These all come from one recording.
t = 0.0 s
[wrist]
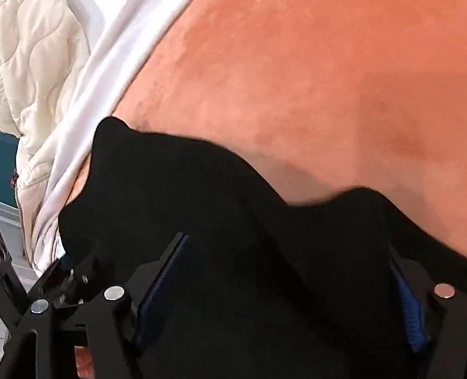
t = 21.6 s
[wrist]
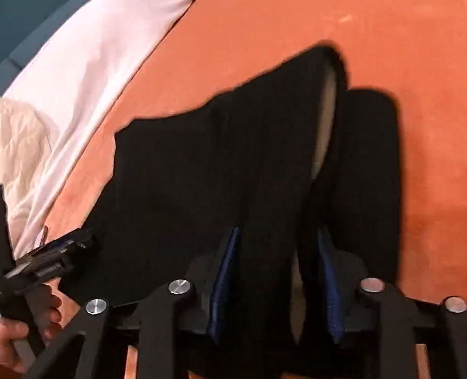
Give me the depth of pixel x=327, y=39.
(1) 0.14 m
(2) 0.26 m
(2)
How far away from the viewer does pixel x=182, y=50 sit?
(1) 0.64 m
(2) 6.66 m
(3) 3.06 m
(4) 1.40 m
(1)
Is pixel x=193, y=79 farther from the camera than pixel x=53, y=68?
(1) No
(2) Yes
(1)
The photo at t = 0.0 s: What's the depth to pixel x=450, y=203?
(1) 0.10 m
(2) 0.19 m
(1)
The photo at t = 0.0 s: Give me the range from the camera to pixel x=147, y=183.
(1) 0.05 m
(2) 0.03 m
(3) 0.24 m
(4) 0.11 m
(3)
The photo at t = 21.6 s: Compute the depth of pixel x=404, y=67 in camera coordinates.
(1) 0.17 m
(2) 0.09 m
(1)
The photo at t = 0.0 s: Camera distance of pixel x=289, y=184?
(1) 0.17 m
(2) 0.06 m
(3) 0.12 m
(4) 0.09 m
(1)
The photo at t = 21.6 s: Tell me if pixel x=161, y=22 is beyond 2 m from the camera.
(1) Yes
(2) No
(2)
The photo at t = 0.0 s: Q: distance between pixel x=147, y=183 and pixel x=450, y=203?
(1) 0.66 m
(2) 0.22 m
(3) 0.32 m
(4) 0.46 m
(2)
